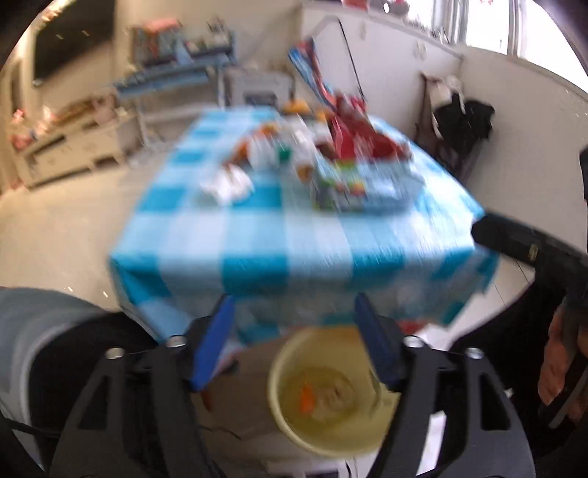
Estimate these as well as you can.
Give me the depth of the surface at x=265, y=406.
41.5 centimetres.
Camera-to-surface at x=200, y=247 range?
17.7 centimetres.
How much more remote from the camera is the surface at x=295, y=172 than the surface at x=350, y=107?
4.8 centimetres.
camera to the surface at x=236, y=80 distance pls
105.2 centimetres.
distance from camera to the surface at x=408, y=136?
138.7 centimetres.
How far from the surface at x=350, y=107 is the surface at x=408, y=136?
152.0 centimetres.
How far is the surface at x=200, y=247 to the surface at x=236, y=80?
129.8 centimetres.
